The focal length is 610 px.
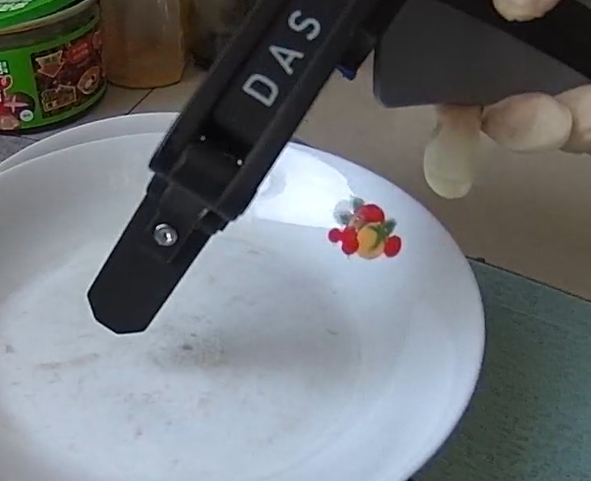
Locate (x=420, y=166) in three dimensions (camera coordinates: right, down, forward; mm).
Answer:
(73, -43, 342)

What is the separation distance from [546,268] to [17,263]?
24.6 cm

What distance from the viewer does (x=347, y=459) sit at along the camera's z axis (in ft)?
0.432

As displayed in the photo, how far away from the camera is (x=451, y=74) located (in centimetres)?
17.2

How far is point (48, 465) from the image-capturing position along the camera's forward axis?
5.01 inches

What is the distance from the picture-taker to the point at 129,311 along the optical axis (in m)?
0.143

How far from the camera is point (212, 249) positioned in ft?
0.652

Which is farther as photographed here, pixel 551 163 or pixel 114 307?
pixel 551 163

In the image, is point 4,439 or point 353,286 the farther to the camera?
point 353,286

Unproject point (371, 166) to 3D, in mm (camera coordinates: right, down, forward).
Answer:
(43, -41, 334)

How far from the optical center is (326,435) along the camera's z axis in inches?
5.71

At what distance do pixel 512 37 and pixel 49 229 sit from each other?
0.521ft

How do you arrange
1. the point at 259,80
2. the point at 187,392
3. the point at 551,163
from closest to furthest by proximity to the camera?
the point at 259,80 < the point at 187,392 < the point at 551,163

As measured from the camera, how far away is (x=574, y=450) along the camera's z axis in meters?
0.213

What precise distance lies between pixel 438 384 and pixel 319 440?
0.111ft

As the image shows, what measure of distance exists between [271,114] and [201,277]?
0.094 meters

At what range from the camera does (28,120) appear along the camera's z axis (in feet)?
1.061
